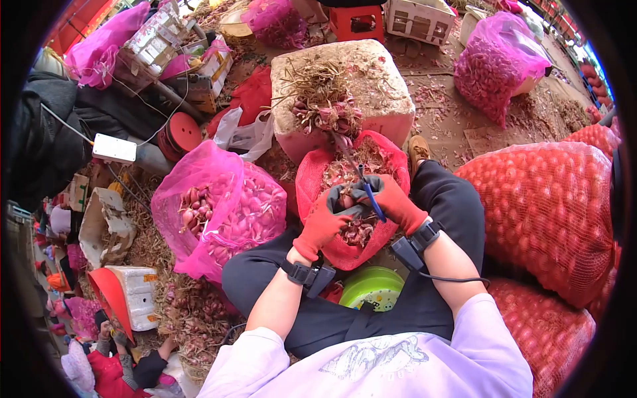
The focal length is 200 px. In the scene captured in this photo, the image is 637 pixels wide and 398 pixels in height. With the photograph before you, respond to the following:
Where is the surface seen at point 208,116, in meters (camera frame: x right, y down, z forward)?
(-0.667, -0.484, 1.067)

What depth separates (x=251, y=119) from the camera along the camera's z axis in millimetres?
922

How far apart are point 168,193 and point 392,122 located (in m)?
0.716

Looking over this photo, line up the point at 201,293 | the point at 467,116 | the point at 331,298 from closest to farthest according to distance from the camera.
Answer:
the point at 331,298, the point at 201,293, the point at 467,116

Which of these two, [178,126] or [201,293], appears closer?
[201,293]

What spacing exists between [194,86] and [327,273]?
118.4 cm

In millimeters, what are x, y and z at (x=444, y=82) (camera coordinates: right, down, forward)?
(777, -678, 910)

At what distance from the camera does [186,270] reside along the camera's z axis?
1.383ft

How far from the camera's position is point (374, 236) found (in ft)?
1.727

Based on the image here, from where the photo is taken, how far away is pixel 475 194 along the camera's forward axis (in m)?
0.330

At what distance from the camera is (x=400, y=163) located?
0.525m

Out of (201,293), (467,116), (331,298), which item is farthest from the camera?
(467,116)

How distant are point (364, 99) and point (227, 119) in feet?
2.060

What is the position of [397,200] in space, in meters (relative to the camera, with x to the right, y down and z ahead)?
(0.143, 0.010, 0.338)

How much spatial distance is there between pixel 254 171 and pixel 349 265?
38.0 centimetres

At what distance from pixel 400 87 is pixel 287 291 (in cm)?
65.3

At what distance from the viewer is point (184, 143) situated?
88.3 centimetres

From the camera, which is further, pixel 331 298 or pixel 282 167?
pixel 282 167

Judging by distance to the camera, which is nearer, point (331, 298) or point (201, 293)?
point (331, 298)

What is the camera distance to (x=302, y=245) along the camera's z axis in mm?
347

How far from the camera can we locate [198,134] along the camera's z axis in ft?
3.373

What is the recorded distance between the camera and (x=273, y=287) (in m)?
0.329

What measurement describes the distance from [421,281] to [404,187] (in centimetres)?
23.4
